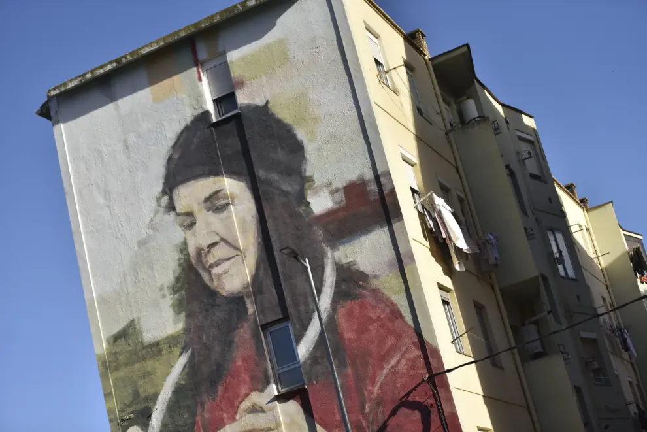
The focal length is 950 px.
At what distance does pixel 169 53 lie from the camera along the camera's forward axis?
26.1 meters

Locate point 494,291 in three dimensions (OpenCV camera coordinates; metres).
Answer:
(4.85, 2.13, 27.00)

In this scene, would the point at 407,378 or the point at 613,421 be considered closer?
the point at 407,378

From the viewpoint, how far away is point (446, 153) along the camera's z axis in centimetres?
2842

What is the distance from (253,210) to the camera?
24.2m

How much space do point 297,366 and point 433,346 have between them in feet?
11.6

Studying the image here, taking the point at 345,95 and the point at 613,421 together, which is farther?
the point at 613,421

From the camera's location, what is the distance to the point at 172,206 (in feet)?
82.9

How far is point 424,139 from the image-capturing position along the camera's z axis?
87.6 ft

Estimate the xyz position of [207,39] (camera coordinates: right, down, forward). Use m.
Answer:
(-3.13, -4.75, 25.64)

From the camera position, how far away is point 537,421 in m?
25.8

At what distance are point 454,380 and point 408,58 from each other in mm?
10449

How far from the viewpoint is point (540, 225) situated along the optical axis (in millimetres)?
32469

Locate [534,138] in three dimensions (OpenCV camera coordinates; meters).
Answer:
(8.32, -3.04, 37.47)

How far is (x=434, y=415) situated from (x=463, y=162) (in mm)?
10149

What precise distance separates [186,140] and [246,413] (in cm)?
739

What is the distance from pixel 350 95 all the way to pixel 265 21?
3.31 m

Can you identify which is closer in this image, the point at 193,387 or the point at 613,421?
the point at 193,387

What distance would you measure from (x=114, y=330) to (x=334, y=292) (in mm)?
6655

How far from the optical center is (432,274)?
22.9 m

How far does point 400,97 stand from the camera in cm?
2592
